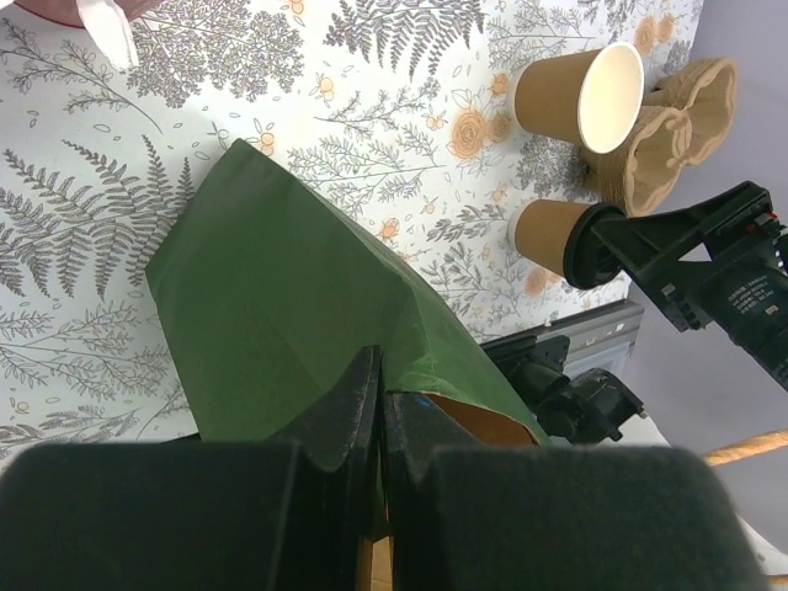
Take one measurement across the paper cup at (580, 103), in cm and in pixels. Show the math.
Real size ≈ 8.3 cm
Opposite edges: (569, 55), (591, 151)
Size in the image = sqrt((591 - 569)^2 + (151 - 55)^2) = 98 px
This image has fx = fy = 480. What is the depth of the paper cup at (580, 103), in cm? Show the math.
Depth = focal length * real size / size in the image = 480 * 8.3 / 98 = 40.7 cm
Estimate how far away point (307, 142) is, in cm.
36.4
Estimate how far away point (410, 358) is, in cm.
13.0
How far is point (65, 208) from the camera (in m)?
0.29
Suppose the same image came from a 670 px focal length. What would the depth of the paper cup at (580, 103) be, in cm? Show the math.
Depth = focal length * real size / size in the image = 670 * 8.3 / 98 = 56.7 cm
